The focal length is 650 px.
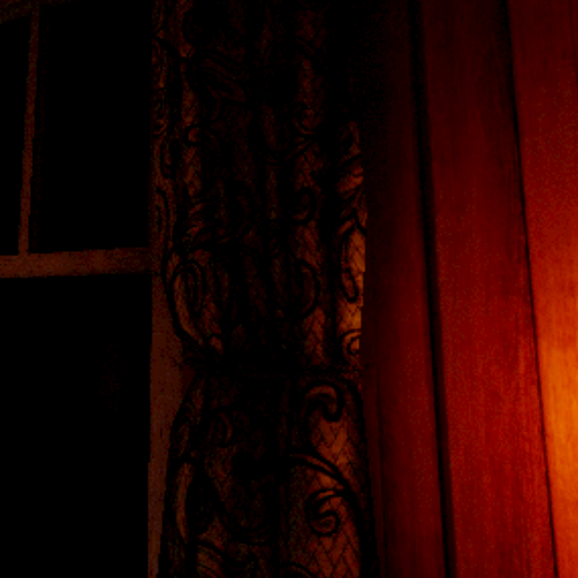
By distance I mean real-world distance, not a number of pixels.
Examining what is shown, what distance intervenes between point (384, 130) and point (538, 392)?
51 centimetres

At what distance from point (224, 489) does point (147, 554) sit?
0.43 m

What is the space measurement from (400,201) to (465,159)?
0.13 metres

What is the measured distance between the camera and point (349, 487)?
1084 mm

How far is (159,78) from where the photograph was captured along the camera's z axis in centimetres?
124

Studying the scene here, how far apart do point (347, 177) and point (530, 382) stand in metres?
0.43

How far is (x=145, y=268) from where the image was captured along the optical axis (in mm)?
1431

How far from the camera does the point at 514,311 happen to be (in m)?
1.10

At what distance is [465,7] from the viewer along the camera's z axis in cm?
112

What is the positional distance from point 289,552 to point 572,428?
477mm

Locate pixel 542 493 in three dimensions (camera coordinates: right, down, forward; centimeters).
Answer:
(38, 30, 109)

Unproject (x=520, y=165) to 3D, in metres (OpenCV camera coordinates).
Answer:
(0.38, -0.21, 1.09)

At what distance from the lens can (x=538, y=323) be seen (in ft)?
3.55

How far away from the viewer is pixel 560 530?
3.53 ft

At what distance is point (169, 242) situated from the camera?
1.21 metres

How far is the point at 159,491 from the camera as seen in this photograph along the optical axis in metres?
1.37

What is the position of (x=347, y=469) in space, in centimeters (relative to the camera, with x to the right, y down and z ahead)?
(9, 27, 109)
